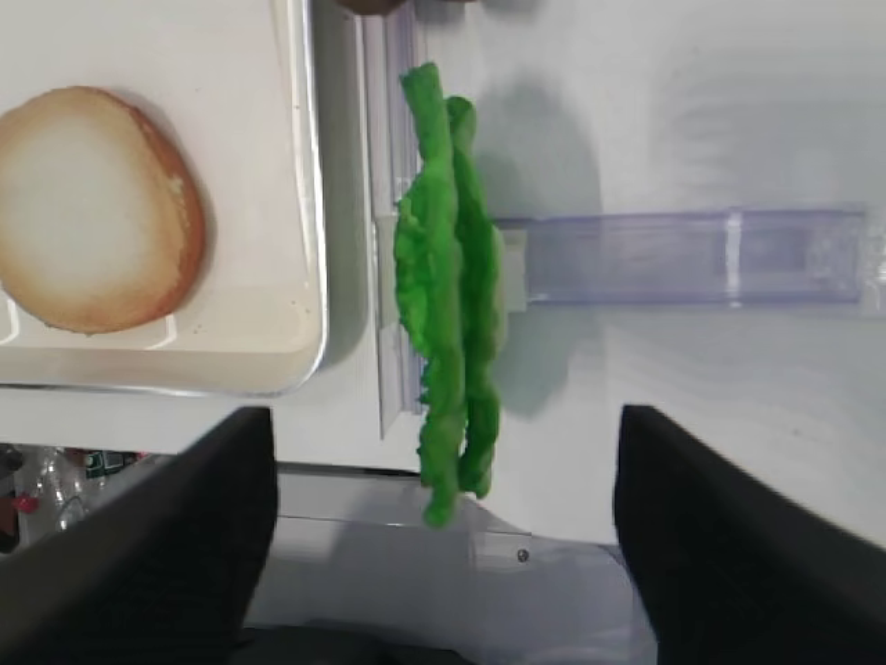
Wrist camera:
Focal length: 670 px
From the hand camera, give the upright lettuce at (x=451, y=284)'s vertical offset from the gripper centerline.
Answer: 2.3 cm up
Checking: how far is the upright lettuce at (x=451, y=284) from my camera right now?
Answer: 13.7 cm
